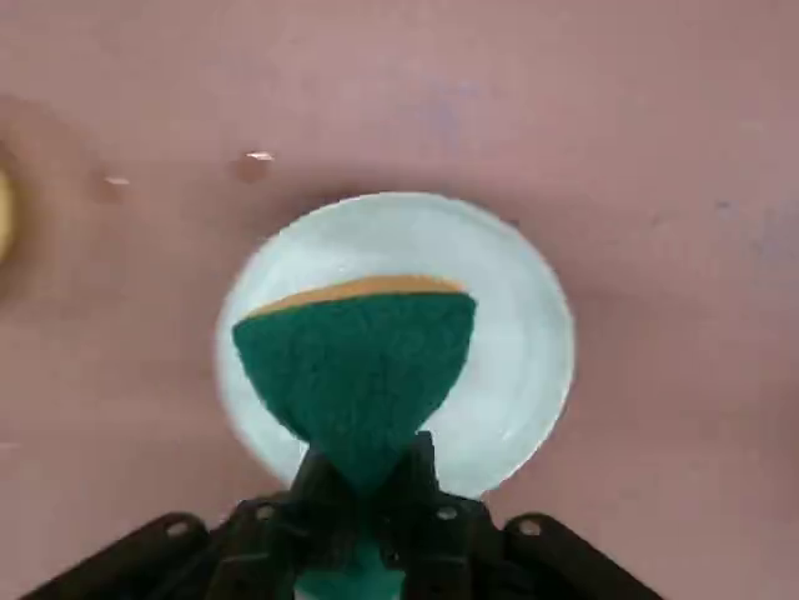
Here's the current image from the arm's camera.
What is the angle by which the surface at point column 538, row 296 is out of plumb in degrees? 52
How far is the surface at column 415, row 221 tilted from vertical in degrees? 68
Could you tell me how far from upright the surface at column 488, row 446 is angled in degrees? 61
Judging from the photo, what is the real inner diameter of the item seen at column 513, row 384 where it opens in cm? 17.6
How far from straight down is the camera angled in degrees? 18
